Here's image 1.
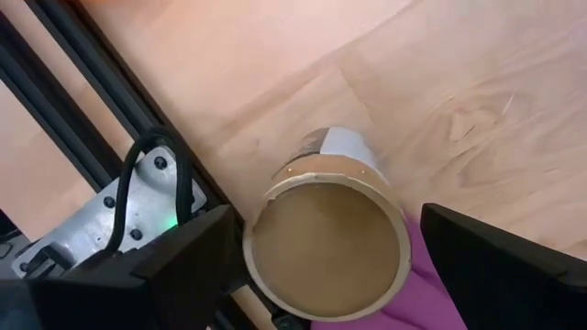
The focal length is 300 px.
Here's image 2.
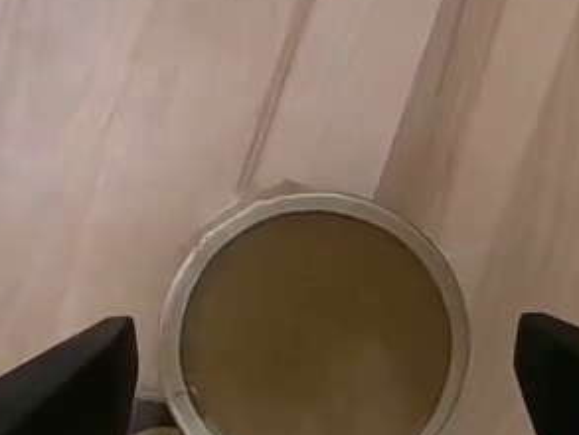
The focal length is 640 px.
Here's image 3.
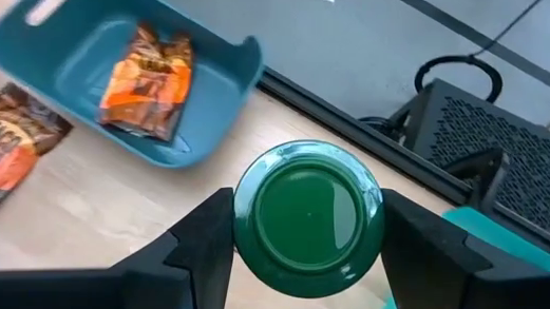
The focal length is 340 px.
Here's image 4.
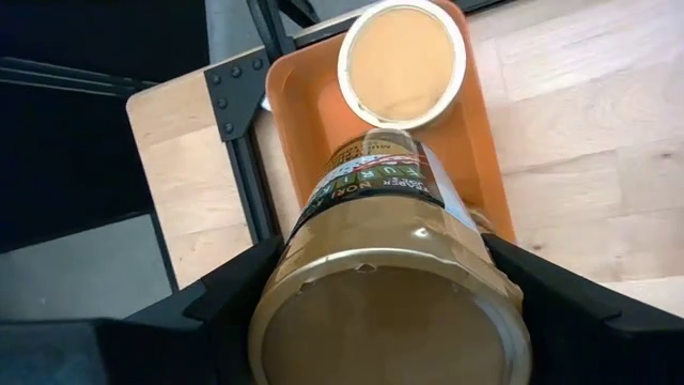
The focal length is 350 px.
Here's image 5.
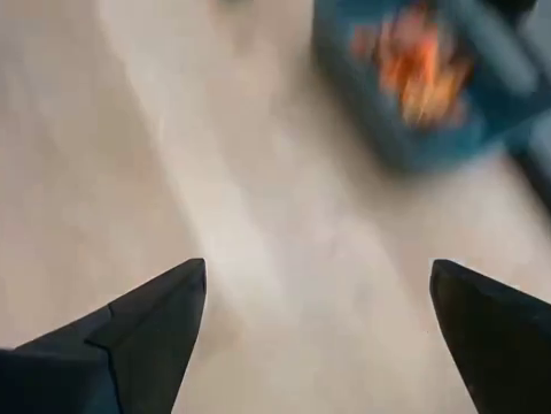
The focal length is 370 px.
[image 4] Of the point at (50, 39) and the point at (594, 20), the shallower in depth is the point at (594, 20).
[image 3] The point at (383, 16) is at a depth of 1.482 meters.
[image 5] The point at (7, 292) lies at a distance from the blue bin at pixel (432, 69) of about 0.397 meters.
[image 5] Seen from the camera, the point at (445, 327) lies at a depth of 0.096 meters.
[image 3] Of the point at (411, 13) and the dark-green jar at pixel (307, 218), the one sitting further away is the point at (411, 13).
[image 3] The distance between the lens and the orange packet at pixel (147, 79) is 0.341 meters.
